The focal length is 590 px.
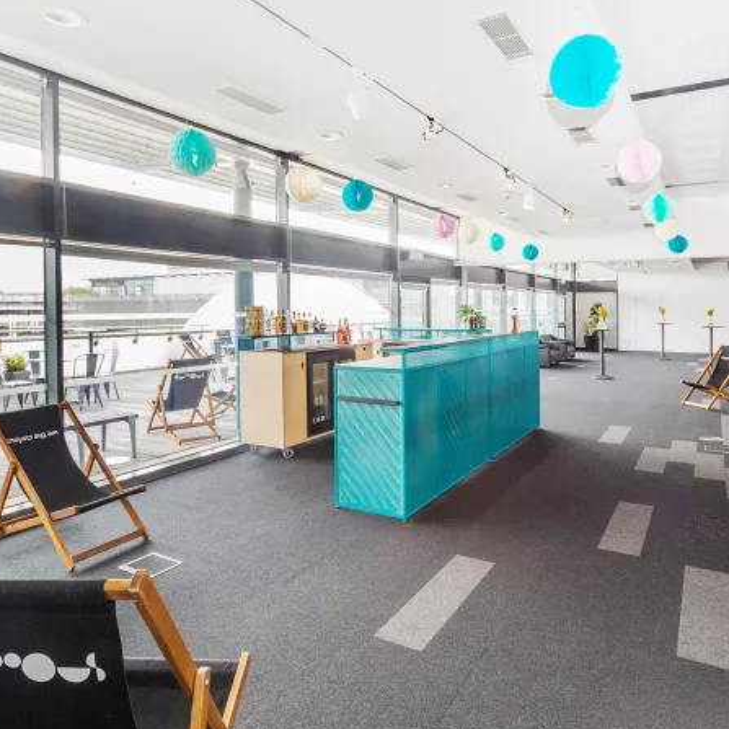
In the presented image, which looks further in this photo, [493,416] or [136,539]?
[493,416]

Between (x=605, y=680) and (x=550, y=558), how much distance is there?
1.15 metres

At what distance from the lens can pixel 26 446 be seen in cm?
364

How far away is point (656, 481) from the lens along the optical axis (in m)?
5.12

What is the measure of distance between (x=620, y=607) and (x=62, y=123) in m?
5.33

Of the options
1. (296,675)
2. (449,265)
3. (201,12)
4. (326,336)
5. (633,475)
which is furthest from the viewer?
(449,265)

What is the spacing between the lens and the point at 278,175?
6885 millimetres

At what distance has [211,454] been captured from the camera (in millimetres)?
5886

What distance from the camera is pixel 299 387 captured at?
6045mm

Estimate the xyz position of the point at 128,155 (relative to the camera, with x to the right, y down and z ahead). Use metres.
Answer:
(-2.22, -1.96, 5.41)

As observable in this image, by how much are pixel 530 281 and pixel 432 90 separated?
12674 mm

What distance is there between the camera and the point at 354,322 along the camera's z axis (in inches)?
336

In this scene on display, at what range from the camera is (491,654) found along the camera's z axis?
2.60 meters

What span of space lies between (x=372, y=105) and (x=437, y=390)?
239 centimetres

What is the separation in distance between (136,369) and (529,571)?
4.04 m

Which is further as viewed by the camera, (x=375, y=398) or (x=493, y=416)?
(x=493, y=416)

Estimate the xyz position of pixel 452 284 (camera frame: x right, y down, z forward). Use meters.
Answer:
(1.72, -1.59, 11.82)

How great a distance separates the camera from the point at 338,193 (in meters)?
8.22

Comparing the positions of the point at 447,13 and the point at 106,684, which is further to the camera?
the point at 447,13

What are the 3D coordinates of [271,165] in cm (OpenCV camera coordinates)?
(-109, -233, 684)

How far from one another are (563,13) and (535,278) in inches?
572

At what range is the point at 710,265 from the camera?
17.5m

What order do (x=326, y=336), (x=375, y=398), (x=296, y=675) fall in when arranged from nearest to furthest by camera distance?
(x=296, y=675)
(x=375, y=398)
(x=326, y=336)
